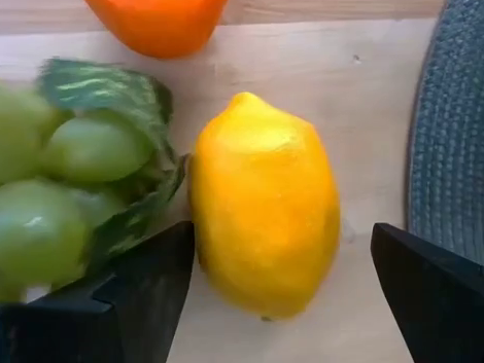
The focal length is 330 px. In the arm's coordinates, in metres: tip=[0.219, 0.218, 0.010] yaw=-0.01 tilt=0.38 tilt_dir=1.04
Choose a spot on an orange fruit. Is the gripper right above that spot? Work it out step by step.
Orange fruit: pixel (157, 19)
Going straight down, the gripper lands at: (290, 239)
Gap right in the image ≈ -0.041 m
Gap up in the image ≈ 0.064 m
Image right, in the arm's axes = (cos(yaw), sin(yaw)) = (cos(-0.01), sin(-0.01)) = (1.000, -0.010)
Image up, in the arm's axes = (-sin(yaw), cos(yaw)) = (0.010, 1.000)
Move = gap right × image right + gap up × image up = -0.041 × (1.000, -0.010) + 0.064 × (0.010, 1.000) = (-0.040, 0.064) m
New position = tip + move = (0.219, 0.218) + (-0.040, 0.064) = (0.179, 0.282) m
Distance to move = √((-0.040)² + 0.064²) = 0.075 m
Lined up (within 0.02 m)? 0.075 ≥ 0.02, so no
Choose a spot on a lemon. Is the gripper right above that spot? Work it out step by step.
Lemon: pixel (265, 203)
Going straight down, the gripper lands at: (290, 239)
Gap right in the image ≈ -0.013 m
Gap up in the image ≈ 0.014 m
Image right, in the arm's axes = (cos(yaw), sin(yaw)) = (cos(-0.01), sin(-0.01)) = (1.000, -0.010)
Image up, in the arm's axes = (-sin(yaw), cos(yaw)) = (0.010, 1.000)
Move = gap right × image right + gap up × image up = -0.013 × (1.000, -0.010) + 0.014 × (0.010, 1.000) = (-0.013, 0.014) m
New position = tip + move = (0.219, 0.218) + (-0.013, 0.014) = (0.206, 0.232) m
Distance to move = √((-0.013)² + 0.014²) = 0.019 m
Lined up (within 0.02 m)? 0.019 < 0.02, so yes
